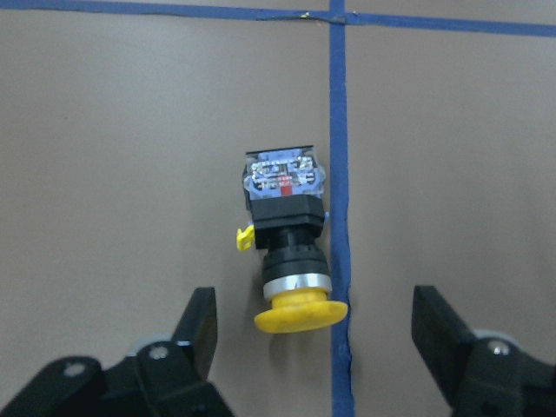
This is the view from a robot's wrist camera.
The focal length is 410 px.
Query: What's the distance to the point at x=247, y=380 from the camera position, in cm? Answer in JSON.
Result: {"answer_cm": 17.5}
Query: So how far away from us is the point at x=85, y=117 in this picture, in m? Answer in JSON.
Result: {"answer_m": 0.221}
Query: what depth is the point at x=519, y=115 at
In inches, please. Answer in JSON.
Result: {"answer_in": 9.1}
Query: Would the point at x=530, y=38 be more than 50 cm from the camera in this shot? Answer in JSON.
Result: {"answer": false}
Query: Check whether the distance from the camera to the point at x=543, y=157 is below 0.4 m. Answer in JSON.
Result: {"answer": true}
